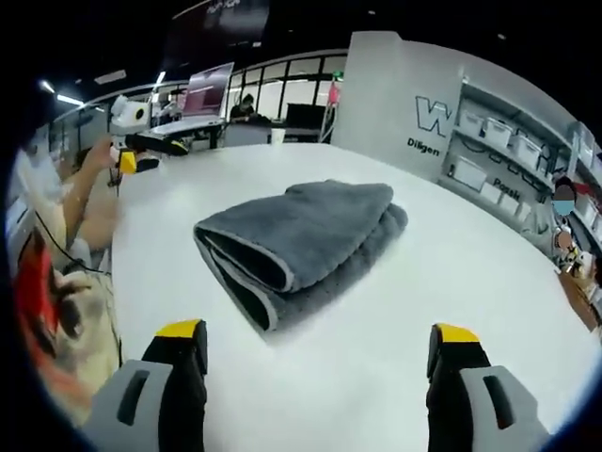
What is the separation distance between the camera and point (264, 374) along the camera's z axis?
123 mm

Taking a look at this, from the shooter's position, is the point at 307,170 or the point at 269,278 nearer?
the point at 269,278

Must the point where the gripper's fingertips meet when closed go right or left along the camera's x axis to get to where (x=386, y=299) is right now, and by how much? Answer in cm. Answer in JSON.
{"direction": "right", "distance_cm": 7.3}

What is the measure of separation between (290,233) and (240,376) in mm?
154

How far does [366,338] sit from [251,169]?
0.52 m

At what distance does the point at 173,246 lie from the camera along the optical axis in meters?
0.22

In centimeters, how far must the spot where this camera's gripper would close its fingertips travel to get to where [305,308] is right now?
4.4

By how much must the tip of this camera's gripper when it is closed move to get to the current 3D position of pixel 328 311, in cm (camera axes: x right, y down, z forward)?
(0.5, 2.0, 5.9)

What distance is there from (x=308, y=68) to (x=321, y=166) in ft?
13.21

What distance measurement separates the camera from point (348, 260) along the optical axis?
0.23 metres

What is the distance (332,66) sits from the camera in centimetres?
276.9

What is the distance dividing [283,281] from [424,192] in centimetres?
70.0

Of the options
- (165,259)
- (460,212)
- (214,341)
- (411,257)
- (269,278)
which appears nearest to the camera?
(214,341)

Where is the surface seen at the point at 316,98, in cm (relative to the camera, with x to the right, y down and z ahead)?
(8.3, -272.4, 328.9)

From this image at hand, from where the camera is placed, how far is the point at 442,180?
1736 millimetres

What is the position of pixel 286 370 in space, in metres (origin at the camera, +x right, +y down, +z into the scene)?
(-0.020, 0.107, 0.130)

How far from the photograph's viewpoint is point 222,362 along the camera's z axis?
0.404 ft

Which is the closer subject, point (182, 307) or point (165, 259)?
point (182, 307)

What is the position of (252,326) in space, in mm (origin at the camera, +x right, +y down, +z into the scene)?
(-53, 82, 159)

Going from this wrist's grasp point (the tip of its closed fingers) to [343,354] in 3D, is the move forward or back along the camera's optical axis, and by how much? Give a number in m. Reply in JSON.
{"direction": "forward", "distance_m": 0.021}

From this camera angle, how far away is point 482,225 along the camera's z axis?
0.52 metres

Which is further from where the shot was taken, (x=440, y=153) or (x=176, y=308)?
(x=440, y=153)

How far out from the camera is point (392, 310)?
0.20 metres

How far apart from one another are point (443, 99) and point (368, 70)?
1.13 meters

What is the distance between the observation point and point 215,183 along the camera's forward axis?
1.364ft

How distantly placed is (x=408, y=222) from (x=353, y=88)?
282.2cm

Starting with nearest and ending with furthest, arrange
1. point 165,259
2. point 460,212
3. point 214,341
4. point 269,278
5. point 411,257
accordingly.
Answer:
point 214,341 < point 269,278 < point 165,259 < point 411,257 < point 460,212
